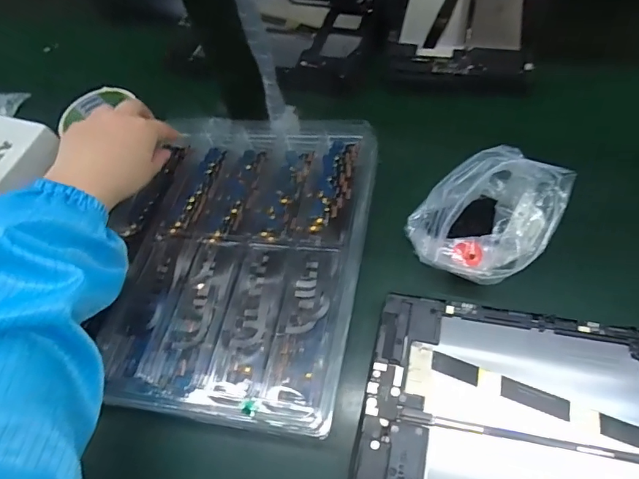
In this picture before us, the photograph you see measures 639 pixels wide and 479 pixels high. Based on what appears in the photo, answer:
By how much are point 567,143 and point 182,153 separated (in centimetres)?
41.5

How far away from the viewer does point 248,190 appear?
1.408 feet

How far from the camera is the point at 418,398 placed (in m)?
0.315

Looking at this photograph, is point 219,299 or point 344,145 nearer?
point 219,299

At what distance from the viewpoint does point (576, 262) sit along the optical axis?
53.1 centimetres

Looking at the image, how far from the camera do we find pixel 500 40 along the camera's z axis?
1.606 ft

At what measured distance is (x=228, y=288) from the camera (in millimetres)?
370

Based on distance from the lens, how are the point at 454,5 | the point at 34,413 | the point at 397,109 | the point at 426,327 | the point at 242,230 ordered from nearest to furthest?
the point at 34,413 < the point at 426,327 < the point at 242,230 < the point at 397,109 < the point at 454,5

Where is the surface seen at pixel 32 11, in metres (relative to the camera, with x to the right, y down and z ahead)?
(-0.893, -0.711, 1.492)

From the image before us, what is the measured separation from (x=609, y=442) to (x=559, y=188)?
179mm

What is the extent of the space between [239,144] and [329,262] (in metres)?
0.171

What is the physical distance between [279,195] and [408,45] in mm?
242

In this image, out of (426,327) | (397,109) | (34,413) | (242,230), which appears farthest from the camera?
(397,109)

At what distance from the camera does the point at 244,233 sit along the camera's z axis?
40.1 centimetres

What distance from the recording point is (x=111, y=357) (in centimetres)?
36.3

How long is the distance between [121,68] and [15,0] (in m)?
0.358

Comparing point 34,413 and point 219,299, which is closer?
point 34,413

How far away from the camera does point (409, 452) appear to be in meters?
0.299

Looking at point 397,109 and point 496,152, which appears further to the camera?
point 397,109

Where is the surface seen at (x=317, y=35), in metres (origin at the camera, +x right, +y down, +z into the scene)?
(-0.002, -0.241, 0.542)

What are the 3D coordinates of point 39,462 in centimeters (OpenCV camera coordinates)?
(-14.8, 11.9, 25.3)

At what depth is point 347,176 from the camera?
0.417 metres
